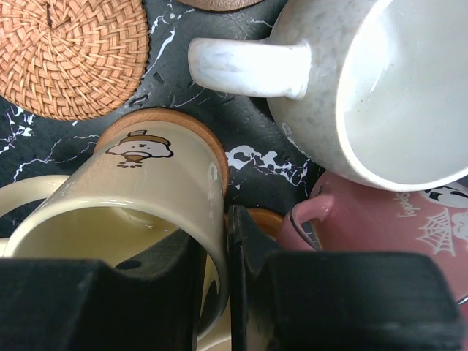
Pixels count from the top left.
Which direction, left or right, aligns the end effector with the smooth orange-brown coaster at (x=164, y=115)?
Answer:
That's left.
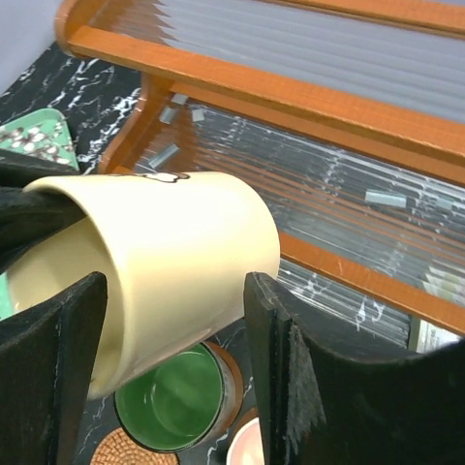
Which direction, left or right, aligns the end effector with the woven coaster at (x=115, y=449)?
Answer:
That's left.
